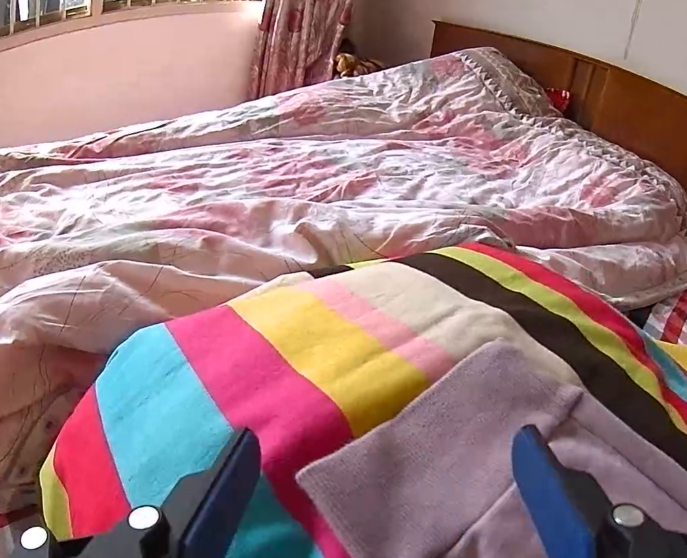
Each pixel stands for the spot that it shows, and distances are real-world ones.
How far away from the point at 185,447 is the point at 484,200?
2.763ft

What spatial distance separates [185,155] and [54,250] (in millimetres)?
534

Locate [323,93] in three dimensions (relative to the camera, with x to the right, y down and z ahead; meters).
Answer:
(-0.071, -0.576, 1.214)

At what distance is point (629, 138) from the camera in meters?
1.178

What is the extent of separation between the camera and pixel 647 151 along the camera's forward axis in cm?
113.6

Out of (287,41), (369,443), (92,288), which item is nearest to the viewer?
(369,443)

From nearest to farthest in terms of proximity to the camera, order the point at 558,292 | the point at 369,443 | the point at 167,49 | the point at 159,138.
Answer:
the point at 369,443
the point at 558,292
the point at 159,138
the point at 167,49

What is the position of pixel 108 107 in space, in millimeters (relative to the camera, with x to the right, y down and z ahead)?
(-953, -709, 1395)

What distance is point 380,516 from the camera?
0.458ft

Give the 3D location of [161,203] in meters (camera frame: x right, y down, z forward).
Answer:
(-0.316, -0.136, 0.672)

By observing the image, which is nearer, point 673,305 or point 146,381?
point 146,381

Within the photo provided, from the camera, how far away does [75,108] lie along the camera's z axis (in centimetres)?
130.0

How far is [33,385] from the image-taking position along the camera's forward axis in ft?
1.038

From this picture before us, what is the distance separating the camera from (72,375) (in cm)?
34.2

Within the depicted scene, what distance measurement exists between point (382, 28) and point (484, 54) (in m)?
0.829

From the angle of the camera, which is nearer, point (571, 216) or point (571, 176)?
point (571, 216)

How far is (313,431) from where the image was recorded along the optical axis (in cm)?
16.9

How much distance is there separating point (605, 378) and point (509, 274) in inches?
4.96

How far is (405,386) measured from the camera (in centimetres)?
19.3

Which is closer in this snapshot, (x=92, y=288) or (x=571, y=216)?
(x=92, y=288)

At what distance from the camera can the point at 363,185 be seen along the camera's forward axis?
2.677 ft

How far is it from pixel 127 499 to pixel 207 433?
0.056 metres

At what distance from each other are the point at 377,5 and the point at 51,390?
2.255 meters
